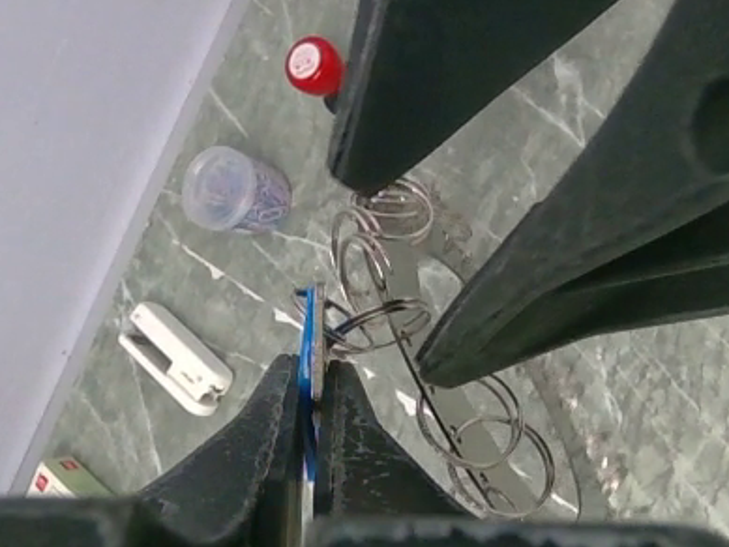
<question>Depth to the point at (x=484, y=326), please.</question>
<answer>11.3 cm</answer>
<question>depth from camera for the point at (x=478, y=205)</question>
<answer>47.9 cm</answer>
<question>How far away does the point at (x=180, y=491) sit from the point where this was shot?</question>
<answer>8.0 cm</answer>
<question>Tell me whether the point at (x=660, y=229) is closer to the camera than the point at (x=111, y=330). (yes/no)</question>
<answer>Yes</answer>
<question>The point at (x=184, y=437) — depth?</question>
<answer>57.0 cm</answer>
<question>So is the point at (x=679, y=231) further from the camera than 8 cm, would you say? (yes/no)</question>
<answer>Yes</answer>
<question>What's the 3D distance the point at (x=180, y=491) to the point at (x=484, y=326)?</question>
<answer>5.3 cm</answer>
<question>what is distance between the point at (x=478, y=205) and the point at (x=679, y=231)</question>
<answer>38.2 cm</answer>
